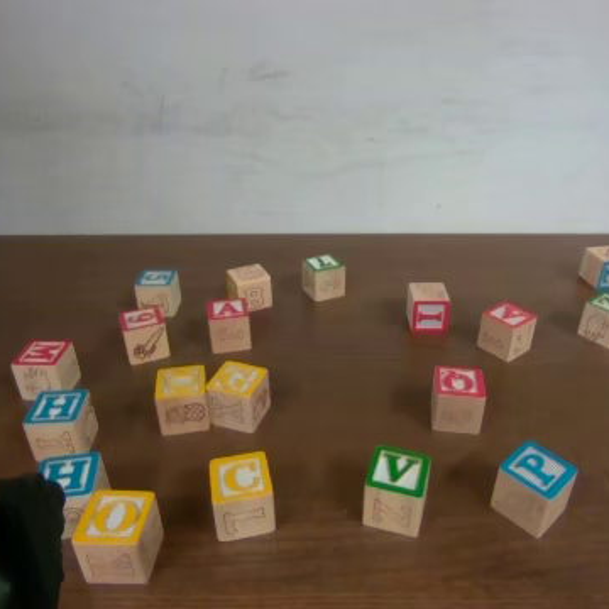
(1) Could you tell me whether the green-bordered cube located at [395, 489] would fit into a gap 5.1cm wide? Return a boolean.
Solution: true
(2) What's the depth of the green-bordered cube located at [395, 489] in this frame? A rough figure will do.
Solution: 28cm
